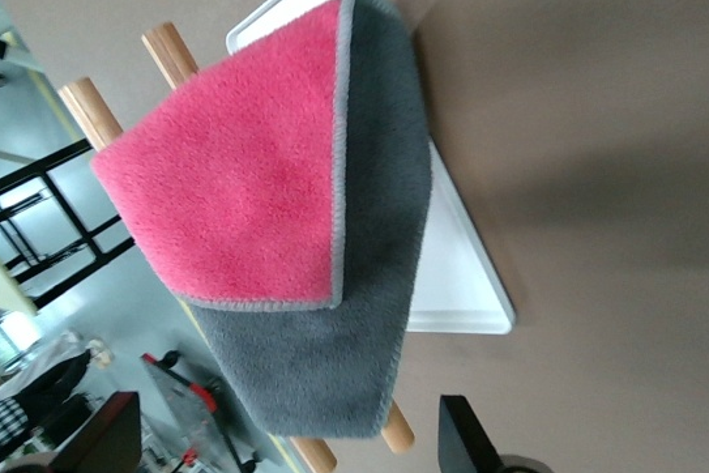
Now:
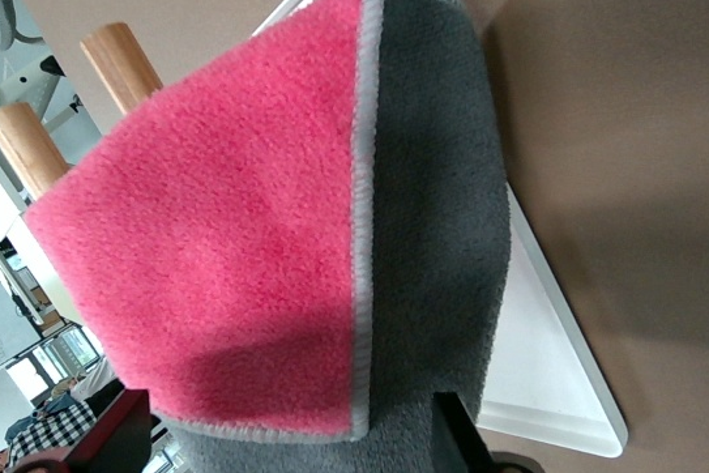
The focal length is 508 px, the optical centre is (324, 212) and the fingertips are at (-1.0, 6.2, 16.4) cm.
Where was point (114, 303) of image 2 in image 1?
[163, 220]
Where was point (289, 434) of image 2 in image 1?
[289, 303]
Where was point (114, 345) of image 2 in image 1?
[161, 251]
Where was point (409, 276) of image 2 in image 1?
[365, 199]
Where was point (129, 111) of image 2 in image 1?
[181, 83]
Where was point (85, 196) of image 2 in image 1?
[149, 142]
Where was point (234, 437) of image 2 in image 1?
[251, 309]
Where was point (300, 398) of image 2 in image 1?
[297, 277]
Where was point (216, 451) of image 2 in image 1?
[233, 327]
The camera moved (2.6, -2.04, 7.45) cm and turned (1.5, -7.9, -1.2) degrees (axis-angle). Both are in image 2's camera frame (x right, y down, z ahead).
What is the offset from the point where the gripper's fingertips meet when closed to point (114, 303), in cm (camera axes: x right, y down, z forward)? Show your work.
Same point in image 1: (163, 220)
Lens distortion: small
Without the rotation = (163, 220) rotated by (-1.5, 7.9, 1.2) degrees = (237, 230)
Parallax in x = 237 - 114 = 123 px
Pixels from centre = 237 - 324 = -87 px
Depth = (focal length * move right - pixels from centre * move ahead) / parallax = (508 * 2.6 - (-87) * 7.45) / 123 = (1320.8 - (-648.15)) / 123 = 1968.95 / 123 = 16.0 cm
Right of the camera = (x - centre x) * depth / focal length = (114 - 324) * 16.0 / 508 = -6.6 cm
Down from the camera = (y - centre y) * depth / focal length = (303 - 212) * 16.0 / 508 = 2.9 cm
From the fingertips = (right, down, depth) - fingertips = (-6.6, 2.9, 16.0) - (-1.0, 6.2, 16.4) = (-5.6, -3.3, -0.4) cm
Is that point where the fingertips would close? no
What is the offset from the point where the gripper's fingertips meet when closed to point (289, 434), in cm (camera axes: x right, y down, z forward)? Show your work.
Same point in image 1: (289, 303)
Lens distortion: small
Without the rotation = (289, 303) rotated by (-1.5, 7.9, 1.2) degrees = (357, 317)
Parallax in y = 317 - 434 = -117 px
Pixels from centre = 317 - 212 = 105 px
Depth = (focal length * move down - pixels from centre * move ahead) / parallax = (508 * (-2.04) - 105 * 7.45) / (-117) = (-1036.32 - 782.25) / (-117) = -1818.57 / (-117) = 15.5 cm
Right of the camera = (x - centre x) * depth / focal length = (289 - 324) * 15.5 / 508 = -1.1 cm
Down from the camera = (y - centre y) * depth / focal length = (434 - 212) * 15.5 / 508 = 6.8 cm
From the fingertips = (right, down, depth) - fingertips = (-1.1, 6.8, 15.5) - (-1.0, 6.2, 16.4) = (-0.1, 0.6, -0.9) cm
Is that point where the fingertips would close? yes
